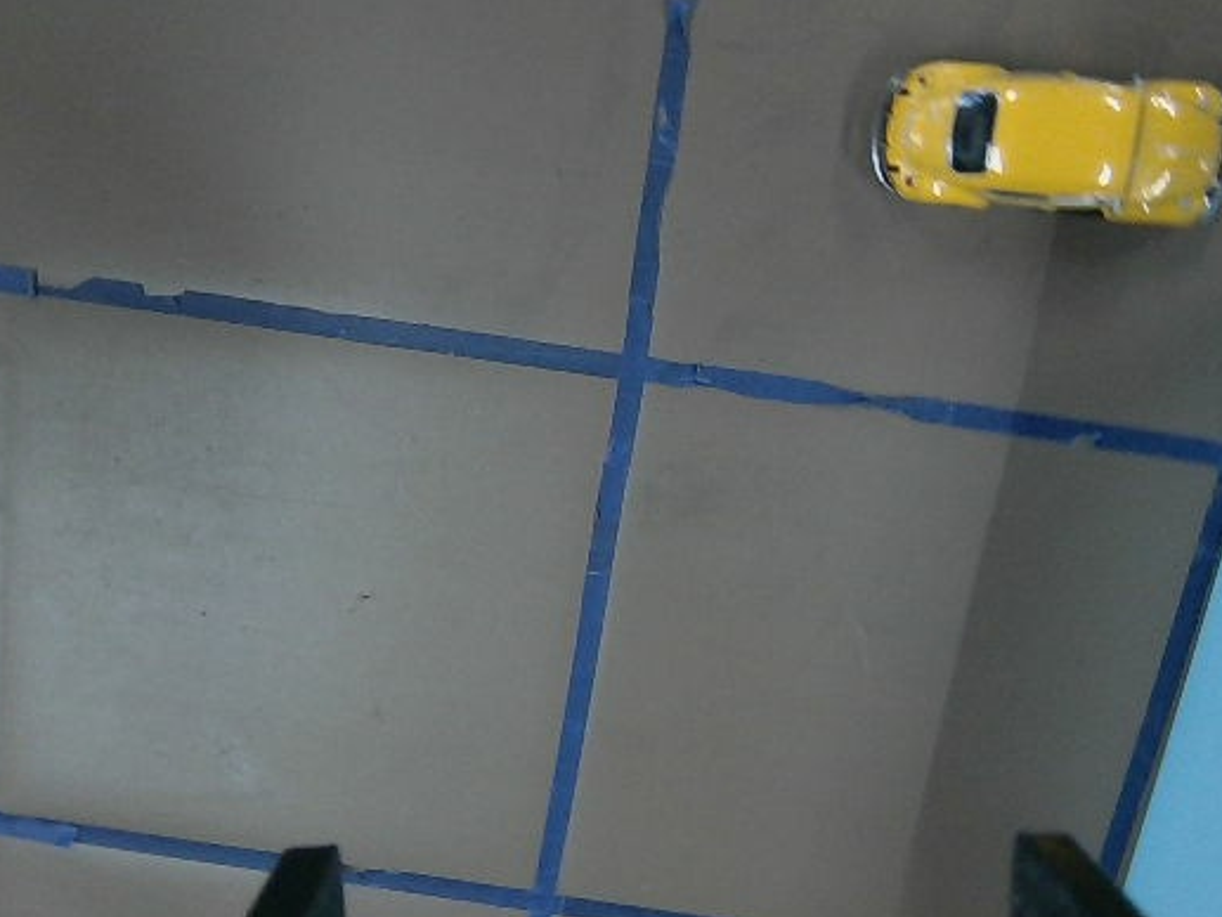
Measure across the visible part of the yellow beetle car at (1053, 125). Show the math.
True size ≈ 4.4 cm
Endpoints: (1047, 209), (1058, 75)
Size in pixels = √((1058 − 1047)² + (209 − 75)²) = 134 px
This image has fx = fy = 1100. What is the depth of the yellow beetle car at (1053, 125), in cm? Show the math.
Depth = focal length × true size / size in pixels = 1100 × 4.4 / 134 = 36.1 cm
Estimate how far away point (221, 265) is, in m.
0.419
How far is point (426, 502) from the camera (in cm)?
43.9
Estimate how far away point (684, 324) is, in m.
0.419
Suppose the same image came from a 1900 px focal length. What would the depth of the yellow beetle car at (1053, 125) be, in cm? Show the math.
Depth = focal length × true size / size in pixels = 1900 × 4.4 / 134 = 62.4 cm
